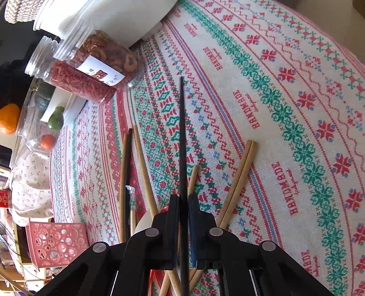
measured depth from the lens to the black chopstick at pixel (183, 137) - 15 cm.
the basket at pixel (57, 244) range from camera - 17 cm.
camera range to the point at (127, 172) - 18 cm.
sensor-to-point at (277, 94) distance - 12 cm.
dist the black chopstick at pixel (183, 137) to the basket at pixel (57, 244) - 24 cm.
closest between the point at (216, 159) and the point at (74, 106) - The point at (216, 159).
